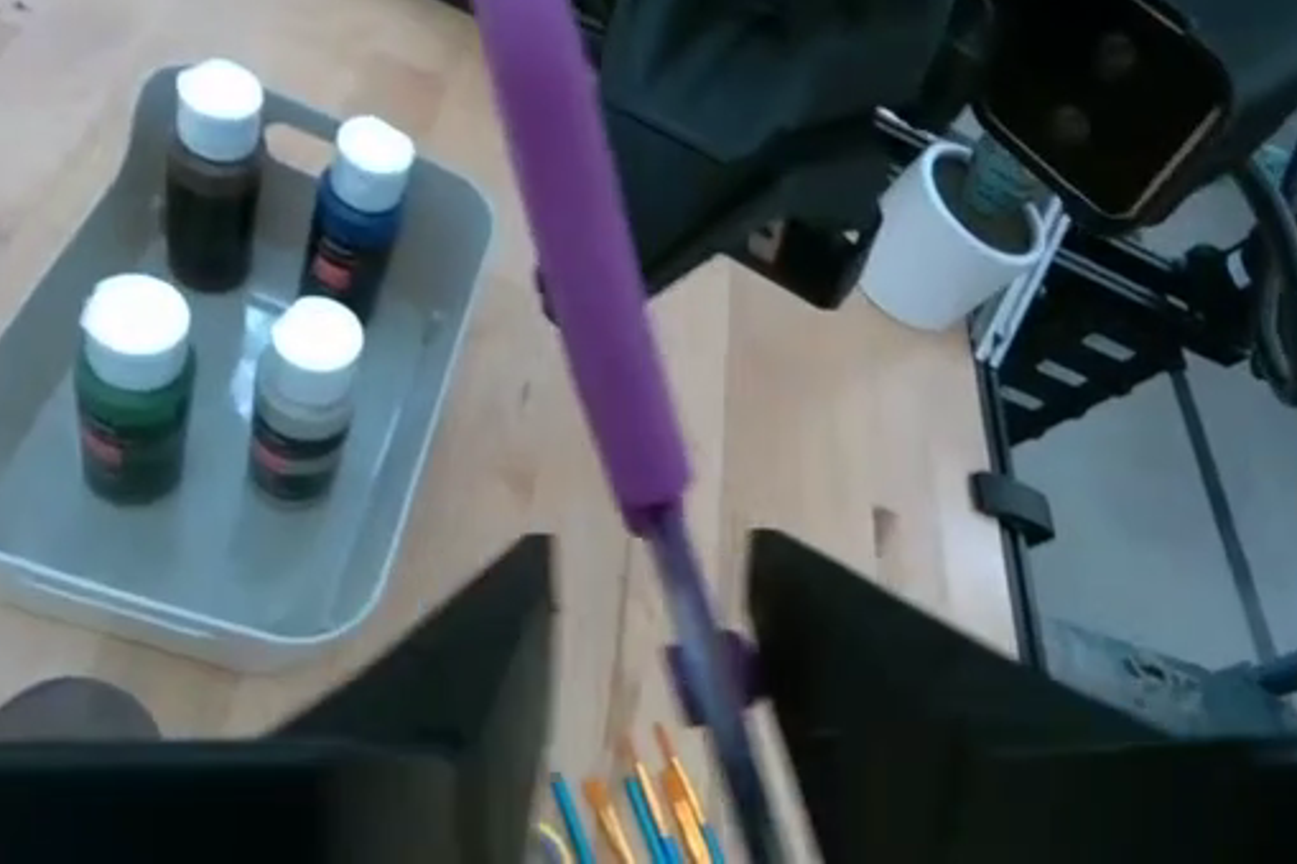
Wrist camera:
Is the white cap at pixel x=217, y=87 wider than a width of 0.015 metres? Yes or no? Yes.
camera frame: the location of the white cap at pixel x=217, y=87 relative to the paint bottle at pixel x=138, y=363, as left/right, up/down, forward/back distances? 0.002 metres right, then 0.095 metres up, then 0.046 metres forward.
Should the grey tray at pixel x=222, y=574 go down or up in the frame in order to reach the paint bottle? Up.
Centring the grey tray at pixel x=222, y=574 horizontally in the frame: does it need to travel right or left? Right.
